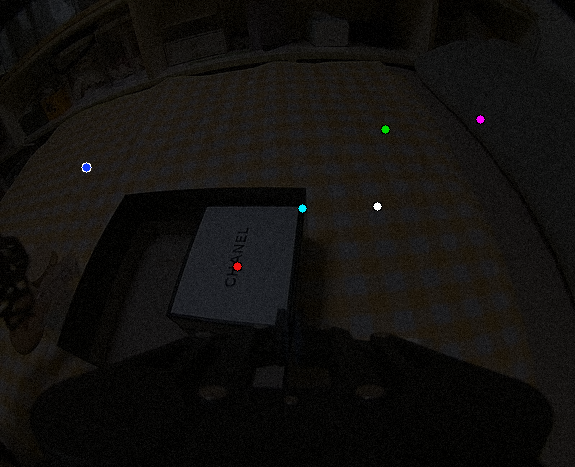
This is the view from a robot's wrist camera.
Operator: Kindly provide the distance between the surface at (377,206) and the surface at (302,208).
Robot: 11.3 centimetres
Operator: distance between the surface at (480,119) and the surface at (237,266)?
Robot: 43.7 centimetres
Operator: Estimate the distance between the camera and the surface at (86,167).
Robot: 37.7 centimetres
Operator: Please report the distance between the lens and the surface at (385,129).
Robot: 36.3 centimetres
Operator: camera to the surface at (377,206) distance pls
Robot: 28.8 centimetres
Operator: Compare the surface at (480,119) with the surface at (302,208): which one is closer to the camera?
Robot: the surface at (302,208)
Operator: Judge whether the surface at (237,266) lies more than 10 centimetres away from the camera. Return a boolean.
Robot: true
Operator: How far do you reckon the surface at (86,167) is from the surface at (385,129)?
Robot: 53.3 centimetres
